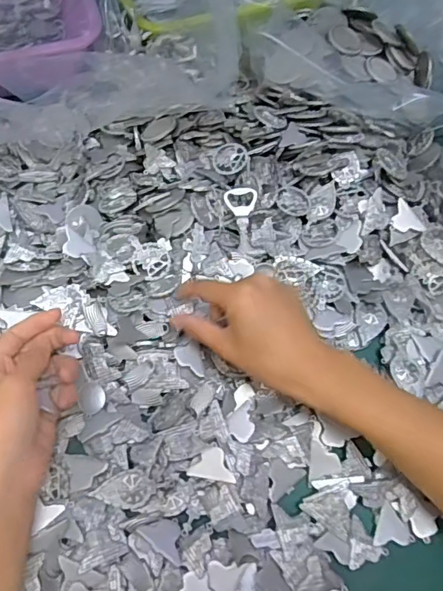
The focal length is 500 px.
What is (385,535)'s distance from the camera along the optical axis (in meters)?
0.393

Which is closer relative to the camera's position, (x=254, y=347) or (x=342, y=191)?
(x=254, y=347)

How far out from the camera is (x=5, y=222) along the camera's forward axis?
1.350 feet

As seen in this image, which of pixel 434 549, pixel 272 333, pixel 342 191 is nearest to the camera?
pixel 272 333

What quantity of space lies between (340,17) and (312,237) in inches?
10.75

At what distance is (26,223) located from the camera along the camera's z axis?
424mm

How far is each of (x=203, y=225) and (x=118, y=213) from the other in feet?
0.263

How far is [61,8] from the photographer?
618 mm

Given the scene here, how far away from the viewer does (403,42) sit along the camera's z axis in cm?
55.2

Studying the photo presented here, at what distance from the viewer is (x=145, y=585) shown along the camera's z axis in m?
0.358

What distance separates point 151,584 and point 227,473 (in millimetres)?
89

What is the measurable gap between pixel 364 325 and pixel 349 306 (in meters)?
0.020

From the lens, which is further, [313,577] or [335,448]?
[335,448]

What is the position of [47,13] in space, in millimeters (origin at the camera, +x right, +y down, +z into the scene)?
(-229, -373, 611)

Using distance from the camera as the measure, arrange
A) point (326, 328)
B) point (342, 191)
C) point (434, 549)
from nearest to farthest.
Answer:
point (434, 549), point (326, 328), point (342, 191)

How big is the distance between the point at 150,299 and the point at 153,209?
0.086 meters

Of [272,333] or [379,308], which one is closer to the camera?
[272,333]

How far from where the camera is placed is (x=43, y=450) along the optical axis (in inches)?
12.73

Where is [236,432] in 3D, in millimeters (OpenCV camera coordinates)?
(9, 104, 400)

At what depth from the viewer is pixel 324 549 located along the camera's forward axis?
0.382 metres

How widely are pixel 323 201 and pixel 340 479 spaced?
24.1 cm

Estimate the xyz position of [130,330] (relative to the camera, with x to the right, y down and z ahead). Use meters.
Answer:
(-0.077, 0.028, 0.414)

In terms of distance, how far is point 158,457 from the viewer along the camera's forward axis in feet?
1.282
